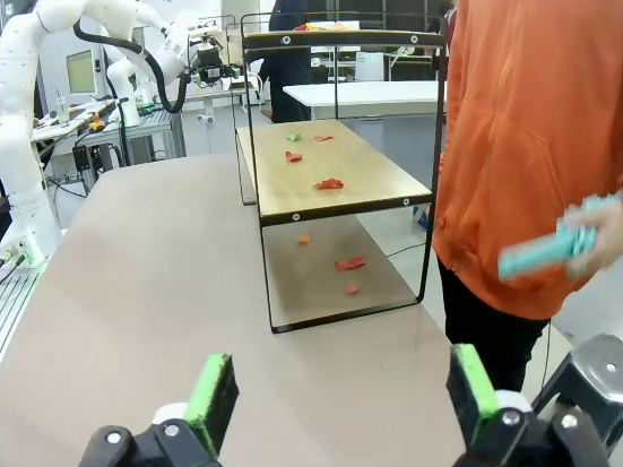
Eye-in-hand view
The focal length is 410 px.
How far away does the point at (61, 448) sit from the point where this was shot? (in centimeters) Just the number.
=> 33
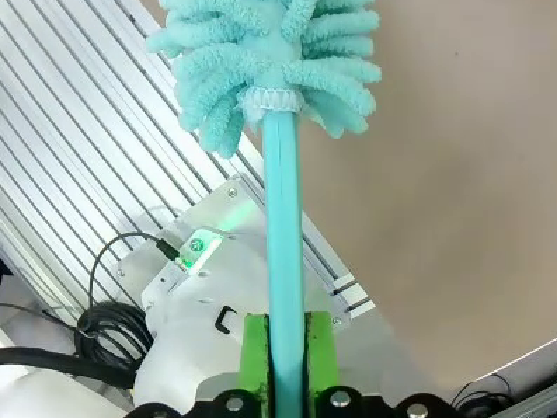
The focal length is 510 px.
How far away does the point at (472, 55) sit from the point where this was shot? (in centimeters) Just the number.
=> 36
